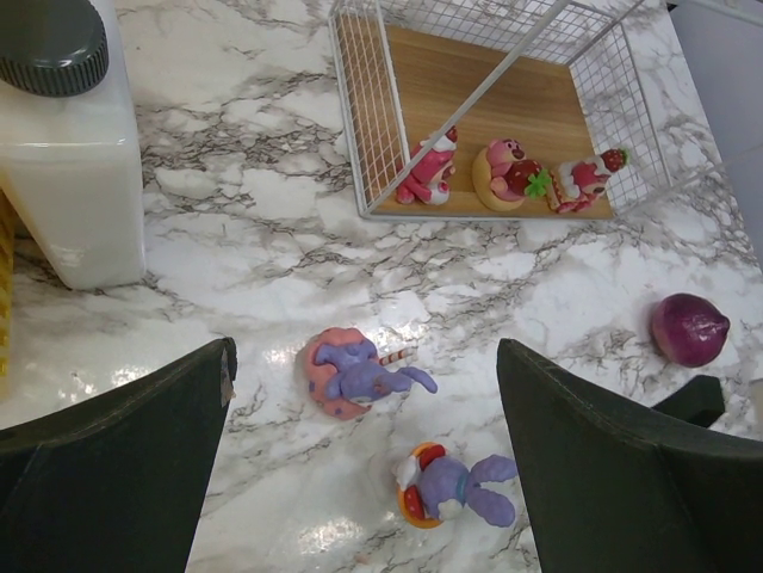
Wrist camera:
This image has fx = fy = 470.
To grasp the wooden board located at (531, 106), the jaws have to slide right.
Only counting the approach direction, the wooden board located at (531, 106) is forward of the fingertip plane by 39cm.
